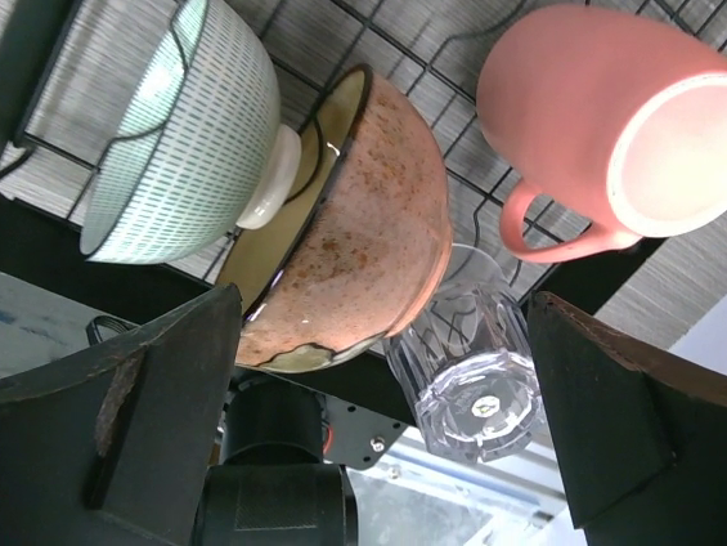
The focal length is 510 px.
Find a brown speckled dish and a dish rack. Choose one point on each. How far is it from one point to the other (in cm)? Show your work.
Brown speckled dish: at (368, 242), depth ~ 15.3 cm
Dish rack: at (417, 4), depth ~ 24.4 cm
Difference across the image ~ 11.6 cm
Depth difference = 24.4 - 15.3 = 9.1 cm
Distance = sqrt(difference across the image**2 + depth difference**2) = sqrt(11.6**2 + 9.1**2) = 14.7 cm
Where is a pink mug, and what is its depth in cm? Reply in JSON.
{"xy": [619, 117], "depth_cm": 15.7}
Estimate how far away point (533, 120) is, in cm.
19.6
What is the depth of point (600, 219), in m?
0.182
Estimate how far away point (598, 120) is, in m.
0.164
